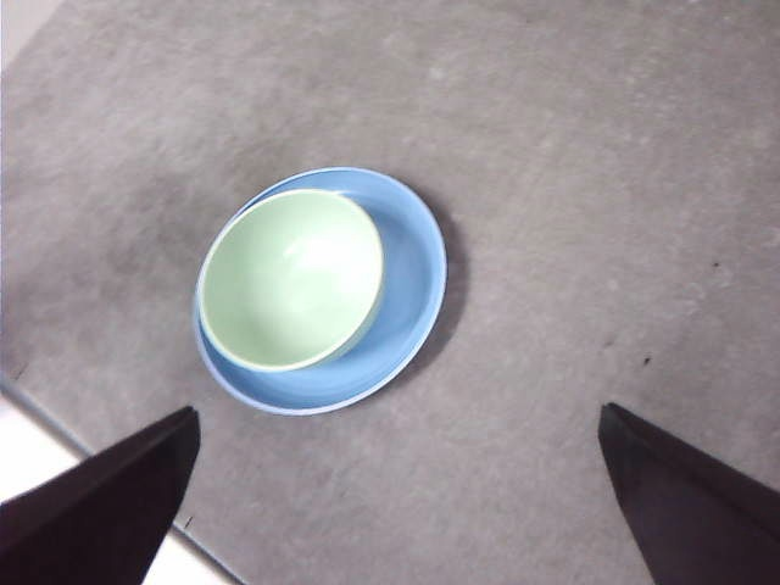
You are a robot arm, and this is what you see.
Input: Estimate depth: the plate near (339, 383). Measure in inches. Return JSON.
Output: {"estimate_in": 15.6}
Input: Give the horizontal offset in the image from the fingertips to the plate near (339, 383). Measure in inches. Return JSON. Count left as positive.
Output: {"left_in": 1.7}
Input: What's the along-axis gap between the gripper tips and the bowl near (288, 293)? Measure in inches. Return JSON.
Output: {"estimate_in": 11.6}
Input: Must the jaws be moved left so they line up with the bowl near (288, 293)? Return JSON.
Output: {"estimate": true}
